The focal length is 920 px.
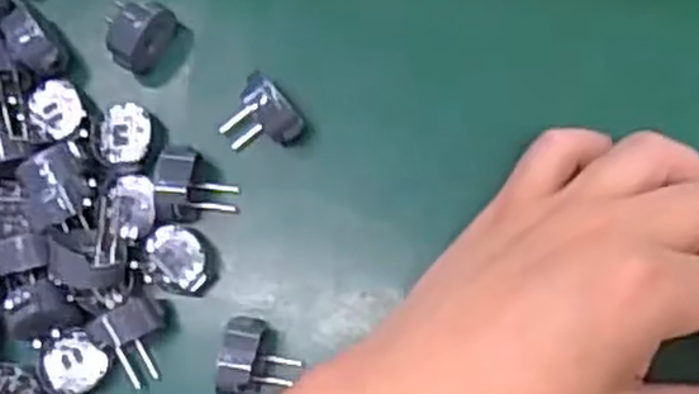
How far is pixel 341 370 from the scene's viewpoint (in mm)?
305

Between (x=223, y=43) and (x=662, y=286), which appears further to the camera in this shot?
(x=223, y=43)

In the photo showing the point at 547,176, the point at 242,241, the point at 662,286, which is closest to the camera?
the point at 662,286

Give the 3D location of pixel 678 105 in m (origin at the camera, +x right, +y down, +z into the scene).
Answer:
(0.129, -0.036, 0.370)

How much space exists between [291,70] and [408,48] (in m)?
0.048

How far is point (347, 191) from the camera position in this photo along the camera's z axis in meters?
0.372

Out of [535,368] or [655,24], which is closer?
[535,368]

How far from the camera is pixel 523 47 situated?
0.377 meters

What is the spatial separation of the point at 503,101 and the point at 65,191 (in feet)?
0.587

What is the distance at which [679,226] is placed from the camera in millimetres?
300

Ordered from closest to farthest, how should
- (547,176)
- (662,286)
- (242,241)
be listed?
(662,286), (547,176), (242,241)

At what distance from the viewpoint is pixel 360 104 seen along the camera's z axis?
1.231ft

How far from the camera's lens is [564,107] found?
1.241 ft

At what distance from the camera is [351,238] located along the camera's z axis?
36.9 cm

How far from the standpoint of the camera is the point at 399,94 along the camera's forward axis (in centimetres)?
37.7

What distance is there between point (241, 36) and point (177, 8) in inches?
1.19

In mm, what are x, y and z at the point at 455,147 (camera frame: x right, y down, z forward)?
(43, -20, 380)

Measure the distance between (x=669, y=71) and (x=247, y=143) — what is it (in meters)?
0.169

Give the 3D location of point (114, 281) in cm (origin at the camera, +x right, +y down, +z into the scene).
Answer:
(-9.1, 3.3, 35.3)

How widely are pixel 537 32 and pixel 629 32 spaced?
0.035 meters

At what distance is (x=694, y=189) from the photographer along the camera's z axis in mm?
310

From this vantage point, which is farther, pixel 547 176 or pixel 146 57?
pixel 146 57

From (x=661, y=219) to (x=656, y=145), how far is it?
0.037 m
